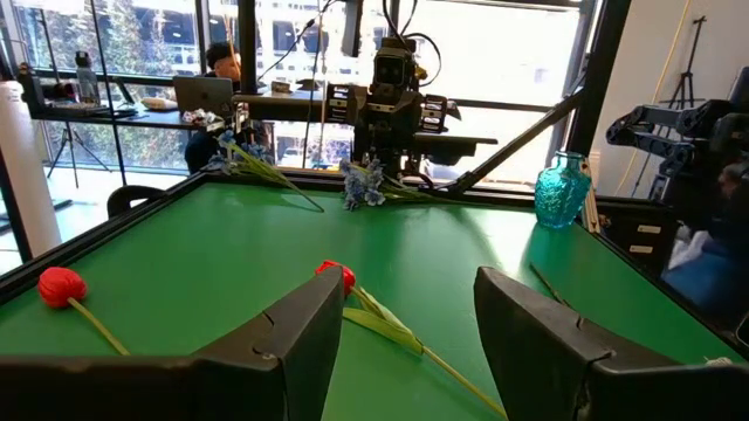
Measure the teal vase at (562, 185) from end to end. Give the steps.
Actual size: about 13.6 cm
Opposite edges: (551, 227), (572, 153)
Apparent size = sqrt((572 - 551)^2 + (227 - 153)^2) = 77 px
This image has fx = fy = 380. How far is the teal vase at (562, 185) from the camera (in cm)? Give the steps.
Distance = focal length * actual size / apparent size = 380 * 13.6 / 77 = 67.1 cm
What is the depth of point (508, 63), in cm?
338.9
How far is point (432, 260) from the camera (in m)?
0.53
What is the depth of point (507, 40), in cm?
332.2
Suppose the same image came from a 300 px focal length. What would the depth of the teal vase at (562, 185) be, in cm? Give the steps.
Distance = focal length * actual size / apparent size = 300 * 13.6 / 77 = 53.0 cm
